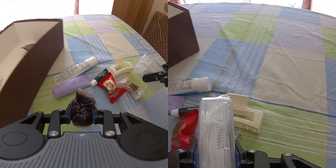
(1) depth of the surface at [248, 132]
(a) 10 inches
(b) 16 inches
(c) 6 inches
Solution: a
(2) From where this photo was taken, how far away is the surface at [294, 123]?
(a) 22 inches
(b) 10 inches
(c) 5 inches
Solution: b
(3) Depth to the surface at [206, 35], please.
(a) 17 inches
(b) 30 inches
Solution: a
